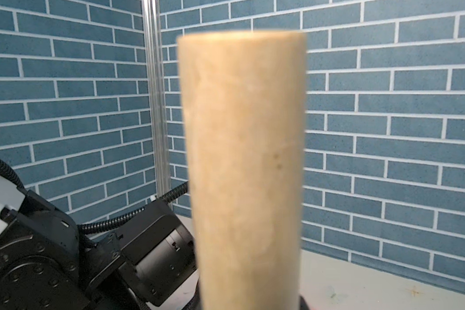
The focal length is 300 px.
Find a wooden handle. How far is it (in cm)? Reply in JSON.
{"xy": [242, 70], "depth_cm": 4.9}
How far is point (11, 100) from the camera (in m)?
0.595
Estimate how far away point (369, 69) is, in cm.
59.1
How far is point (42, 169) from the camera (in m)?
0.655
